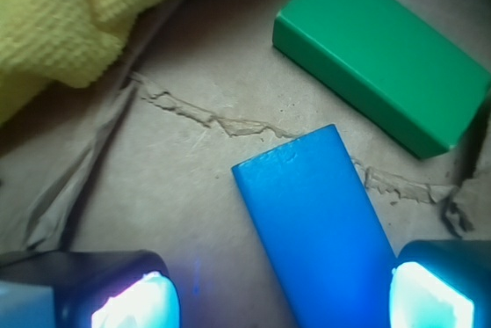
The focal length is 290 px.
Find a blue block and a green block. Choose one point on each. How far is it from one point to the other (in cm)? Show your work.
Blue block: pixel (325, 243), depth ≈ 7.0 cm
Green block: pixel (342, 28), depth ≈ 7.8 cm
Offset in the image plane ≈ 5.7 cm
Depth offset = 7.8 − 7.0 = 0.8 cm
Total distance = √(offset in the image plane² + depth offset²) = √(5.7² + 0.8²) = 5.8 cm
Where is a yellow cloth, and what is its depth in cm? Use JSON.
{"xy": [71, 6], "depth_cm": 5.7}
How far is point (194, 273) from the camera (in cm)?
7.9
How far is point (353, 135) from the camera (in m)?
0.090
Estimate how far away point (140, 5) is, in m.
0.067
